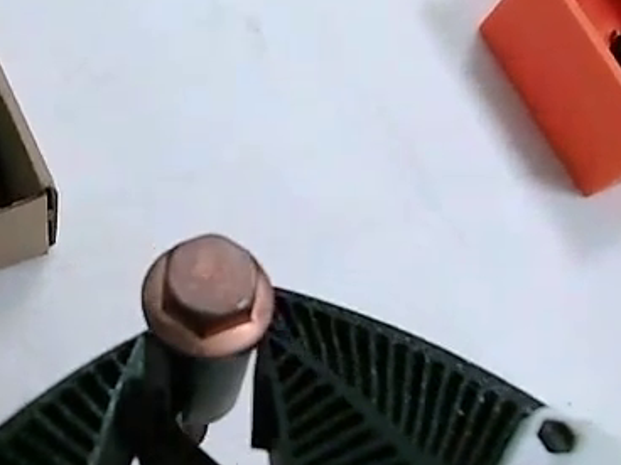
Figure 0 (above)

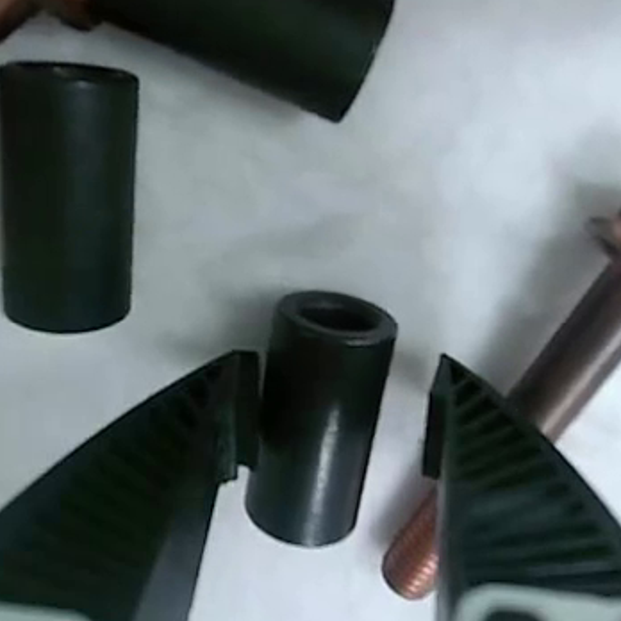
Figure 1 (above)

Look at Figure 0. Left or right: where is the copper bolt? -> Left
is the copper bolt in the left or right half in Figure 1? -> Right
